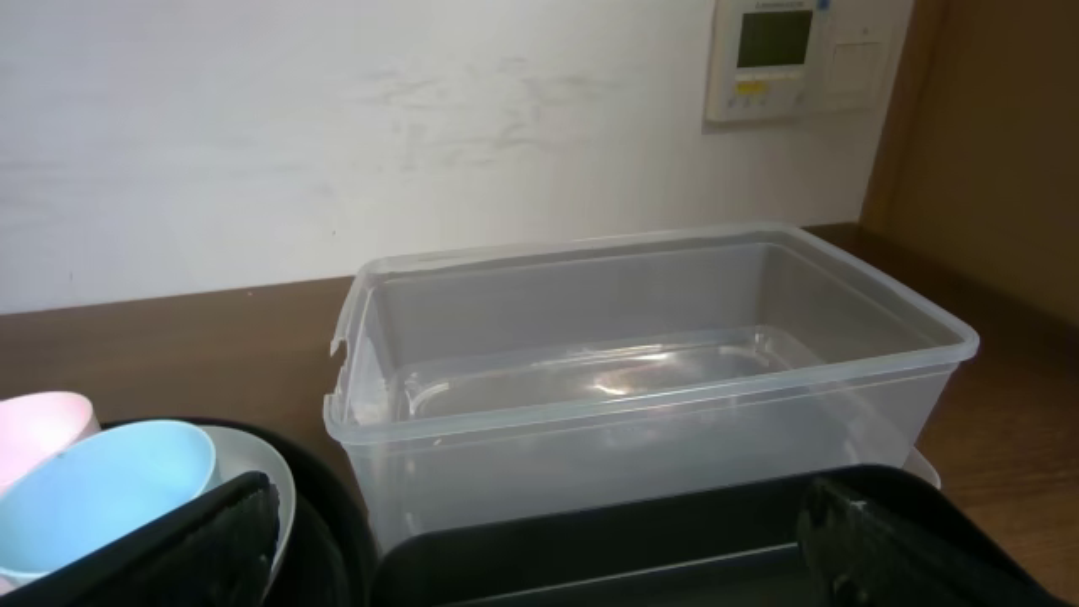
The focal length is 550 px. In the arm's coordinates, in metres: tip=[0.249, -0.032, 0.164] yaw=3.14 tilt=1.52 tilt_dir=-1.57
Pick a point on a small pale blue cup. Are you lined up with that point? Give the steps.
Small pale blue cup: pixel (137, 471)
Spot straight below the gripper: below the picture
Gap right in the picture ≈ -0.183 m
Gap up in the picture ≈ 0.111 m
Picture right, in the arm's axes = (cos(yaw), sin(yaw)) = (cos(3.14), sin(3.14)) = (-1.000, 0.002)
Picture up, in the arm's axes = (-sin(yaw), cos(yaw)) = (-0.002, -1.000)
Move = gap right * picture right + gap up * picture up = -0.183 * (-1.000, 0.002) + 0.111 * (-0.002, -1.000) = (0.183, -0.111) m
New position = tip + move = (0.249, -0.032) + (0.183, -0.111) = (0.432, -0.143) m
Length of the move = sqrt(0.183^2 + (-0.111)^2) = 0.214 m
Lined up (within 0.02 m)? 0.214 >= 0.02, so no
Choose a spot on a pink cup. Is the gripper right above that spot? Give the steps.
Pink cup: pixel (46, 420)
Spot straight below the gripper: below the picture
Gap right in the picture ≈ -0.242 m
Gap up in the picture ≈ 0.137 m
Picture right, in the arm's axes = (cos(yaw), sin(yaw)) = (cos(3.14), sin(3.14)) = (-1.000, 0.002)
Picture up, in the arm's axes = (-sin(yaw), cos(yaw)) = (-0.002, -1.000)
Move = gap right * picture right + gap up * picture up = -0.242 * (-1.000, 0.002) + 0.137 * (-0.002, -1.000) = (0.242, -0.137) m
New position = tip + move = (0.249, -0.032) + (0.242, -0.137) = (0.491, -0.169) m
Length of the move = sqrt(0.242^2 + (-0.137)^2) = 0.278 m
Lined up (within 0.02 m)? 0.278 >= 0.02, so no
